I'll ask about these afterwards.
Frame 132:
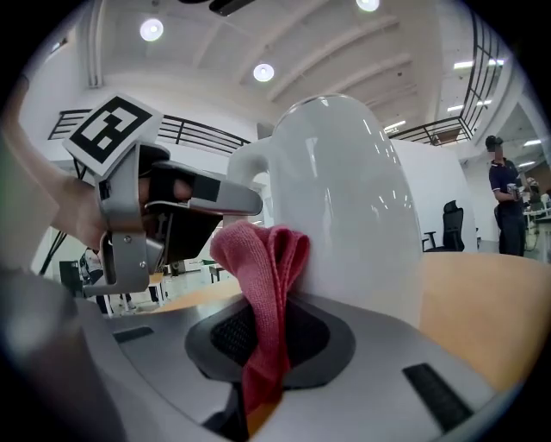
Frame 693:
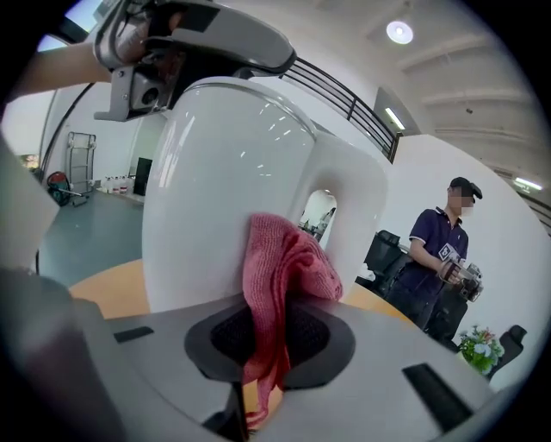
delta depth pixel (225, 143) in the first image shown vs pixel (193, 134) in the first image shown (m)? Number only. 0.55
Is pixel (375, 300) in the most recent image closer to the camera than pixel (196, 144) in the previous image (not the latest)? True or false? true
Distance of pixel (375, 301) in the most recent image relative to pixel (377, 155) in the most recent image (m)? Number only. 3.25
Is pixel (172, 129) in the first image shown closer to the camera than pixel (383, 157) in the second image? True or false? true
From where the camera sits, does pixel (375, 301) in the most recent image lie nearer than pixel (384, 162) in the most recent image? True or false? true
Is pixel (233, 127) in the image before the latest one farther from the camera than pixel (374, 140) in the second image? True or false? true
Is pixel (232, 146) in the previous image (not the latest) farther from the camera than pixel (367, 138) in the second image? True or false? true
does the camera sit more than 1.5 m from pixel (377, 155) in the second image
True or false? true
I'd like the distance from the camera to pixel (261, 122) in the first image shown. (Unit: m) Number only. 3.84
